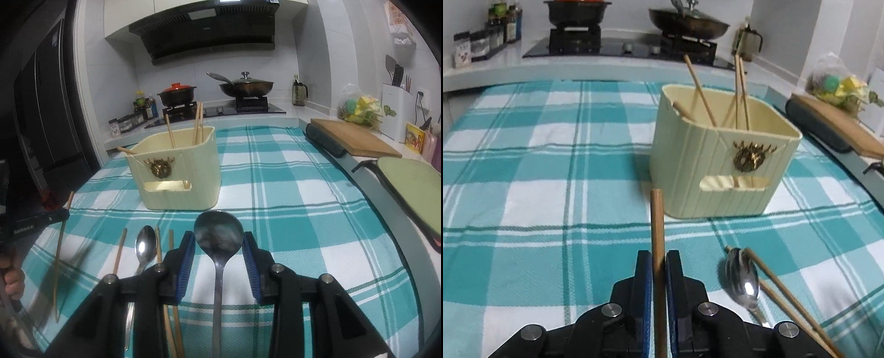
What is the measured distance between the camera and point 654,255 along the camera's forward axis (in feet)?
0.399

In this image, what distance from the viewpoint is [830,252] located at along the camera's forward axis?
304mm

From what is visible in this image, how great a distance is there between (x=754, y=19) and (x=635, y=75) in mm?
898

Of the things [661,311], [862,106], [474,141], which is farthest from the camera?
[862,106]

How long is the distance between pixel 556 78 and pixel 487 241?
0.519 m

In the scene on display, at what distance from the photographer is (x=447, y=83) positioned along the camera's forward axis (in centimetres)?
49.9

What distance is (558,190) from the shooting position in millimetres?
312

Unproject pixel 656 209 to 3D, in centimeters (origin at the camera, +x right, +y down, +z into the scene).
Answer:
(-0.4, 1.6, 13.7)

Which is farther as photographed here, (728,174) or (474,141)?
(474,141)

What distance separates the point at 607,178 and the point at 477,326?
9.62 inches

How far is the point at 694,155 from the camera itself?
256mm

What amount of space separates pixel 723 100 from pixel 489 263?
0.359 metres

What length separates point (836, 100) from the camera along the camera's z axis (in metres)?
0.788

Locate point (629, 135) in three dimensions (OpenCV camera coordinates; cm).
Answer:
(-5.8, -7.5, 44.6)

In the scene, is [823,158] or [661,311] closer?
[661,311]

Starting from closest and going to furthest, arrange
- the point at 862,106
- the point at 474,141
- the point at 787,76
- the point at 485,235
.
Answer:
the point at 485,235 → the point at 474,141 → the point at 862,106 → the point at 787,76

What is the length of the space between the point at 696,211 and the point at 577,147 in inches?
8.49

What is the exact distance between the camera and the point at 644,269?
0.331ft

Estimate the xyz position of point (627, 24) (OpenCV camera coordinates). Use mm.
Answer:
(-166, -729, 1063)

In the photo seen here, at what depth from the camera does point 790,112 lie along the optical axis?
0.677 m

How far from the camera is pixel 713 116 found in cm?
35.8

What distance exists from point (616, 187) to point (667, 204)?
0.076 meters

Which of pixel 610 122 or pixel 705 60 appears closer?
pixel 610 122
